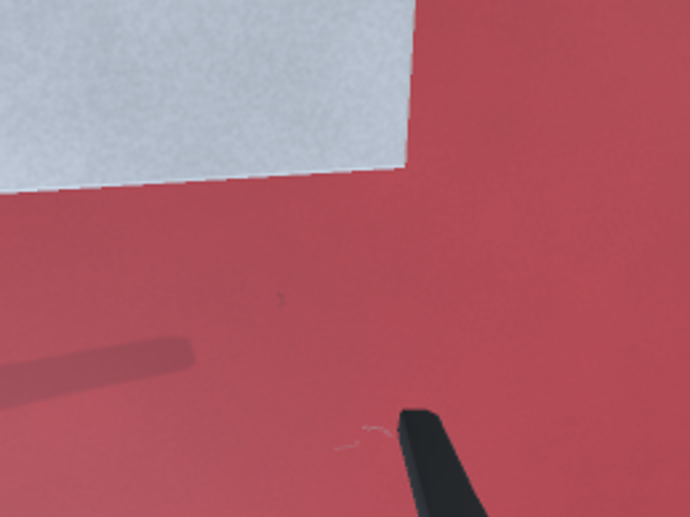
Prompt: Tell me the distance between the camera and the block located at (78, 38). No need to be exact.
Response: 4 inches

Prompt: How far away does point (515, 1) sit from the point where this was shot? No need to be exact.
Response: 5 inches

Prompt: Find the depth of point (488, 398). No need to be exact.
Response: 6 inches

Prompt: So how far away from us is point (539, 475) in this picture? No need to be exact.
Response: 6 inches

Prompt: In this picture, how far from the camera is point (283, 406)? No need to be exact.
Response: 6 inches

